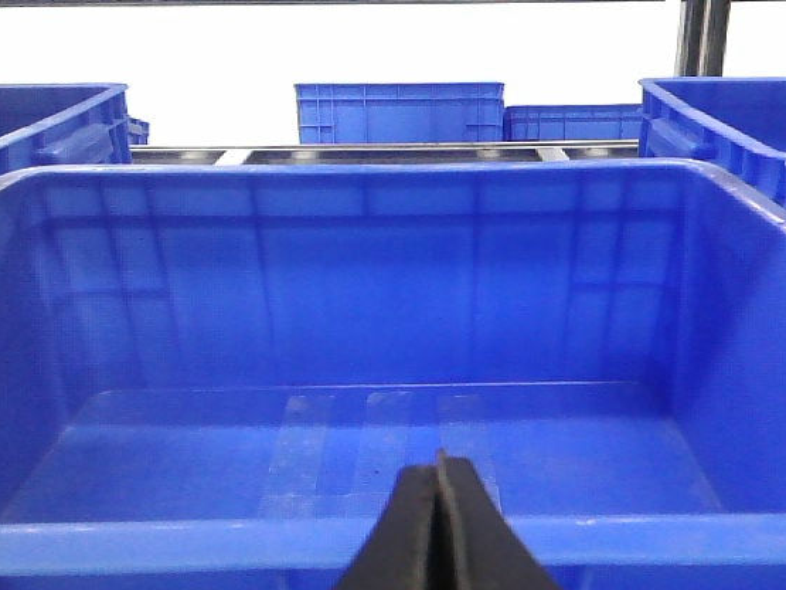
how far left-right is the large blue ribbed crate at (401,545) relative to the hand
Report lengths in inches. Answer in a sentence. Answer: The left/right gap between the gripper fingers and the large blue ribbed crate at (401,545) measures 0.2in to the left.
